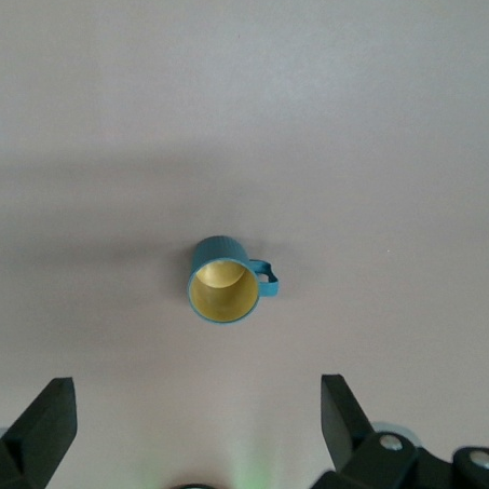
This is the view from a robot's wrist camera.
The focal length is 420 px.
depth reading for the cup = 57 cm
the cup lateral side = Right
